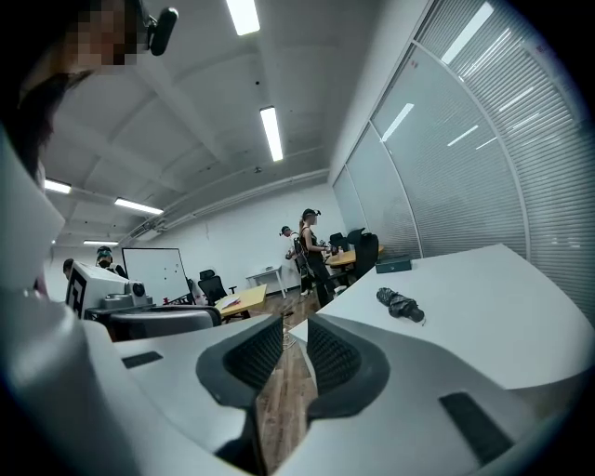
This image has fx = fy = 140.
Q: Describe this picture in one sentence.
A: A wide-angle view past a gripper's two jaws shows an office with desks, chairs, glass partitions and several people wearing gear on their heads.
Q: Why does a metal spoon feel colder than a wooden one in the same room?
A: Metal conducts heat away from your hand faster than wood does.
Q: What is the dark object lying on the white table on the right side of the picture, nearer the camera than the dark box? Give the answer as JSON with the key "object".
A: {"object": "folded umbrella"}
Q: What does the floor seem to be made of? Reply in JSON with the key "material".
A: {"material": "wood or wood-look planks"}
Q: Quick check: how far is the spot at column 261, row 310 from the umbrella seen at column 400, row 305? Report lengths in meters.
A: A straight line from the spot at column 261, row 310 to the umbrella seen at column 400, row 305 would be 2.78 m long.
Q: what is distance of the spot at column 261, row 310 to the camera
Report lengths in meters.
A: From where the picture was taken, the spot at column 261, row 310 is about 2.65 m away.
